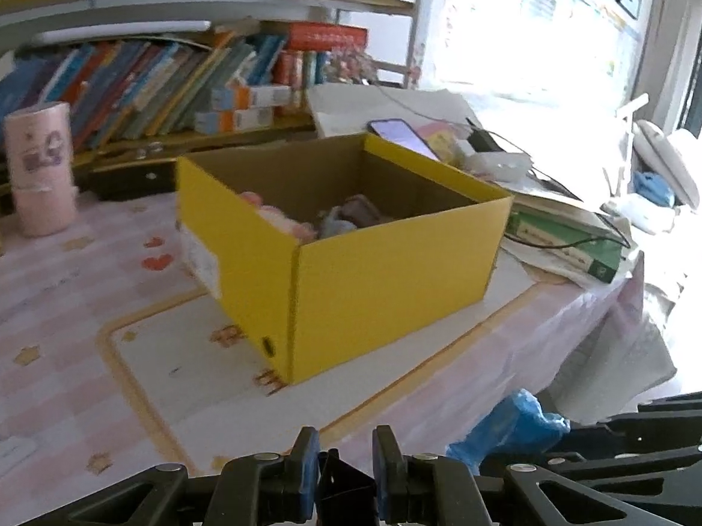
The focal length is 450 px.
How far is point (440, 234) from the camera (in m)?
0.337
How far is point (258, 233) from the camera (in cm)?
29.3
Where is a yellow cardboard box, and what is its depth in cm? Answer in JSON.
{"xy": [317, 305], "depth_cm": 29.5}
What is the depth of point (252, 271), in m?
0.315
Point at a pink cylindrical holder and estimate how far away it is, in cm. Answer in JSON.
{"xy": [36, 132], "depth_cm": 39.4}
